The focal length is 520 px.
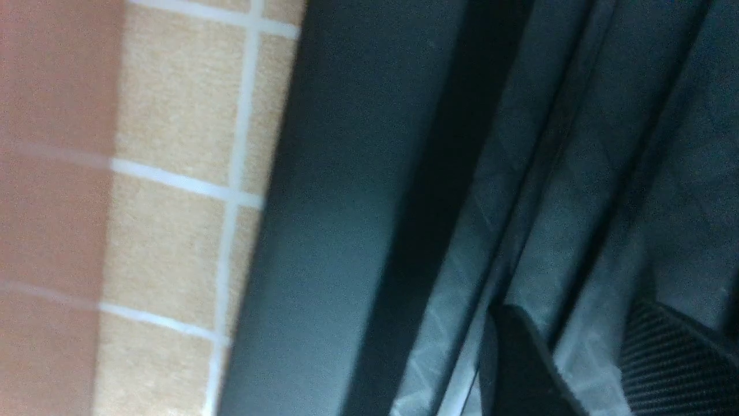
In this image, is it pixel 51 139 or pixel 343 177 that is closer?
pixel 343 177

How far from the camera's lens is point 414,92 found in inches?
3.47

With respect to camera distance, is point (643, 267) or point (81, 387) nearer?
point (643, 267)

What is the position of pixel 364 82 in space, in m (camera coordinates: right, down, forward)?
(-0.001, -0.022, 0.088)

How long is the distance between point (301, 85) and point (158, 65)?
0.05 metres

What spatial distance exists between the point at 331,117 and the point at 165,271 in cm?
7.3

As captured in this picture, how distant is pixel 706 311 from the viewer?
117mm

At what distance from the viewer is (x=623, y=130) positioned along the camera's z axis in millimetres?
110

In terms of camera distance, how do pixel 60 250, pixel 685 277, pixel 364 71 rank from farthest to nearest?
1. pixel 60 250
2. pixel 685 277
3. pixel 364 71

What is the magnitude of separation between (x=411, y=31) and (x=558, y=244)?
6.0cm

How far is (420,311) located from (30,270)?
10.4 centimetres

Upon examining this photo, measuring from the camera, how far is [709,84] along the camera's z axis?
0.10 m

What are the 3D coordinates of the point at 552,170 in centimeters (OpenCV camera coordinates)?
(3.9, -0.9, 11.3)

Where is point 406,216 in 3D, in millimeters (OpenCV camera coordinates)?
(6, 0, 97)

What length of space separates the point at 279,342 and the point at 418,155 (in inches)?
1.82

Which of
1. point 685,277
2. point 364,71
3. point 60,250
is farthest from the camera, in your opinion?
point 60,250

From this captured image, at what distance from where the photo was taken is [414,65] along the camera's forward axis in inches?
3.42

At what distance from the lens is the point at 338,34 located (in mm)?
87

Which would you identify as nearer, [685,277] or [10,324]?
[685,277]

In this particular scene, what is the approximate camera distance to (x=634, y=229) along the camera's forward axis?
0.375 ft

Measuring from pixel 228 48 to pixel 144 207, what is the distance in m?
0.05

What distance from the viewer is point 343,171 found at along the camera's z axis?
9.3cm

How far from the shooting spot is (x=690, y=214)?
112mm
